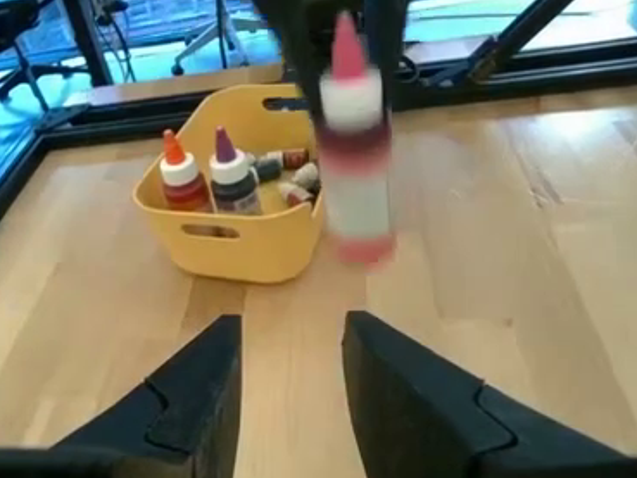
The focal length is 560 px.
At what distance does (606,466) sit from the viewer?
0.042 meters

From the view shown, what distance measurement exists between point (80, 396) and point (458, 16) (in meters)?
0.698

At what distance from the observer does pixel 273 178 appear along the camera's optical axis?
1.798ft

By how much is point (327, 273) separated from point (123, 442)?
1.277 ft

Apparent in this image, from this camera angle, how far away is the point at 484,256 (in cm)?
44.7

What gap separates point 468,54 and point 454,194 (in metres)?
0.232

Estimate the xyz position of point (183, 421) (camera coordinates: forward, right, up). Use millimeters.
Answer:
(64, -16, -22)

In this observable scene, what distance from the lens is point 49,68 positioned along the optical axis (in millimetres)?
2832

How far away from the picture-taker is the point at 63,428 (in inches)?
13.85

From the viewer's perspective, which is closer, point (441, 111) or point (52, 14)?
point (441, 111)

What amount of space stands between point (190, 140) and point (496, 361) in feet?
1.056

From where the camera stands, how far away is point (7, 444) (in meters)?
0.345

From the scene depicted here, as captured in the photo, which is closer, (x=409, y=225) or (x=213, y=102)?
(x=409, y=225)

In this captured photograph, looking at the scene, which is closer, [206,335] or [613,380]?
[206,335]

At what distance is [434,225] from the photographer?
479 millimetres

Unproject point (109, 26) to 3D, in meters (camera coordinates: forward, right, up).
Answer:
(2.055, -0.800, 0.817)

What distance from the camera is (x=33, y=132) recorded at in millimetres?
660
